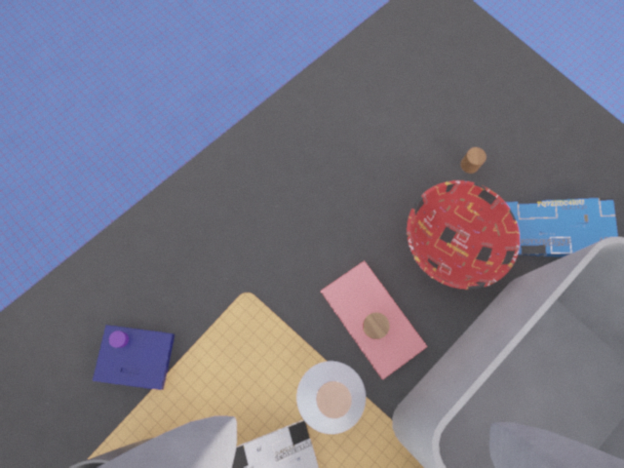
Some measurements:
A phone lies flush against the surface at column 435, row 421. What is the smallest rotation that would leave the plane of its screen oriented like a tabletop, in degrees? around 89°
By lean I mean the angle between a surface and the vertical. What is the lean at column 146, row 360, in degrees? around 90°
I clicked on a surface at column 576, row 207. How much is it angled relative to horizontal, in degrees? around 17°
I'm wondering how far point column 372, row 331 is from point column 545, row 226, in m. around 0.260 meters
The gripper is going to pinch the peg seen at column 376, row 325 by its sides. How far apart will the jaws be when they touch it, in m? around 0.031 meters
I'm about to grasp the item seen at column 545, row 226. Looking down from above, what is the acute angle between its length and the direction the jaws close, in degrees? around 2°
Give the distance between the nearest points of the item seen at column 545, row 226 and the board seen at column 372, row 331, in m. around 0.158 meters
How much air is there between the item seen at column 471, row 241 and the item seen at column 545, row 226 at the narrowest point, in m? around 0.028 meters
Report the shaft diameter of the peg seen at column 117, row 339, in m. around 0.019 meters
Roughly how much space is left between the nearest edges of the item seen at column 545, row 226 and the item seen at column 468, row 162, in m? around 0.055 meters
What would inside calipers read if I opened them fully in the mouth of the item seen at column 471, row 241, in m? around 0.127 meters
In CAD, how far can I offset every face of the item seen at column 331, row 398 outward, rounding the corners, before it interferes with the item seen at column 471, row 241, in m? around 0.144 meters
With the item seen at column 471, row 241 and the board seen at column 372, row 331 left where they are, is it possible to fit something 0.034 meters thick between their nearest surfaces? yes
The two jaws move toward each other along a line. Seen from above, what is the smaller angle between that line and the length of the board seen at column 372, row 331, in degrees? around 54°
